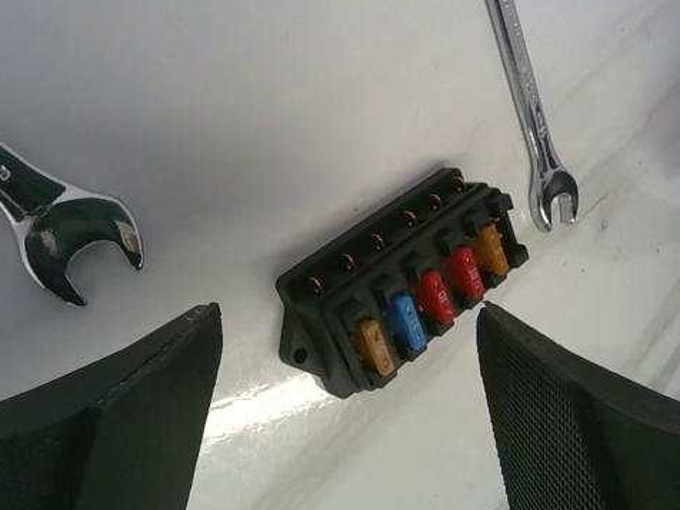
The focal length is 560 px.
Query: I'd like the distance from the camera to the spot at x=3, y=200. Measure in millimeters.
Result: It's 146 mm away.
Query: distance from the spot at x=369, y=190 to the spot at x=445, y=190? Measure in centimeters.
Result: It comes to 3.3 cm.
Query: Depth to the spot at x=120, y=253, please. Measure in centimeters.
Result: Maybe 16.7 cm.
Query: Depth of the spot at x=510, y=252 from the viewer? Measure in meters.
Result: About 0.221 m.
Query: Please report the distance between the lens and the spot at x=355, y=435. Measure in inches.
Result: It's about 8.8 in away.
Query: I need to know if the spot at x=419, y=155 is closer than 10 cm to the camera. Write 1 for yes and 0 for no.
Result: 0
